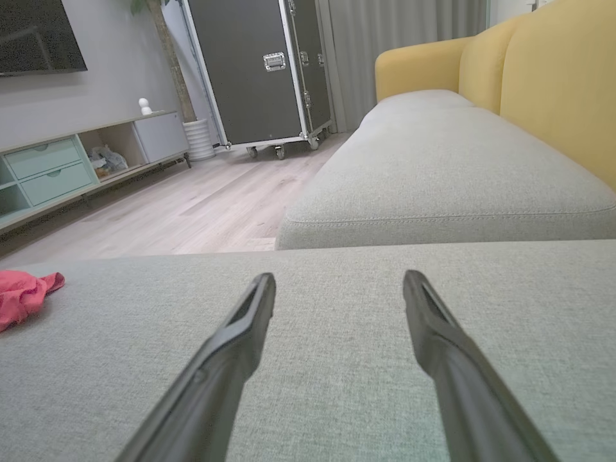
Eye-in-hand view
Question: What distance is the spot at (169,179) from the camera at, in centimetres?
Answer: 265.8 cm.

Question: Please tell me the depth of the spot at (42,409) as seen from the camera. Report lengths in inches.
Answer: 7.7 in.

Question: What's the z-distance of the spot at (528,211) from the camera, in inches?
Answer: 16.9 in.

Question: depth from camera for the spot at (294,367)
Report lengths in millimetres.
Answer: 186 mm.

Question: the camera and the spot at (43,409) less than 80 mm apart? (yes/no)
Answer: No.

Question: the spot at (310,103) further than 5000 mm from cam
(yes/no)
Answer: No.

